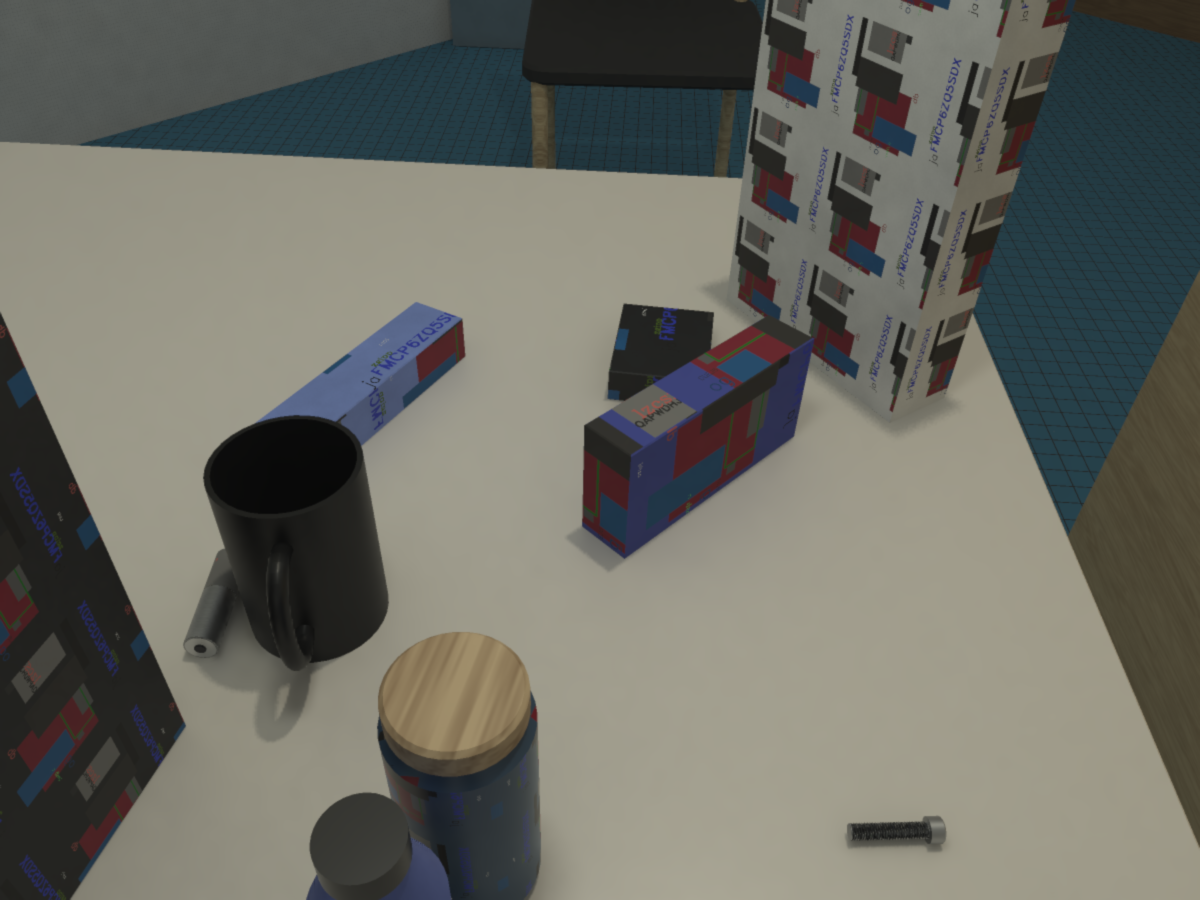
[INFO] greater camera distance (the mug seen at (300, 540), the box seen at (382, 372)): The box
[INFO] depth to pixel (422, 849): 33.1 cm
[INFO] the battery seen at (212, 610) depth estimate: 53.1 cm
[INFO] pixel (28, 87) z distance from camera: 225.9 cm
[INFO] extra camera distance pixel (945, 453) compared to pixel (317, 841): 37.4 cm
